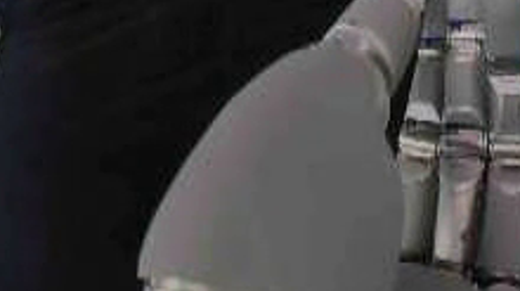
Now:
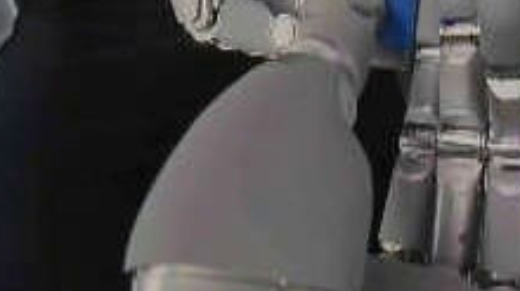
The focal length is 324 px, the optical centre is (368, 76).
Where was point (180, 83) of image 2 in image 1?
[174, 46]
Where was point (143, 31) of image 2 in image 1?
[129, 7]
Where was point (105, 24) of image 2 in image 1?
[91, 12]
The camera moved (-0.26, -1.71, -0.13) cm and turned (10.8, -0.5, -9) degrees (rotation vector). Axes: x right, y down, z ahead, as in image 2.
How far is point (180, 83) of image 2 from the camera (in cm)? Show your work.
Same point in image 1: (174, 46)
Lens distortion: too large to triangulate
Depth ≈ 98.4 cm
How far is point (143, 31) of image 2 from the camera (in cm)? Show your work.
Same point in image 1: (129, 7)
Lens distortion: too large to triangulate
Depth ≈ 110.2 cm
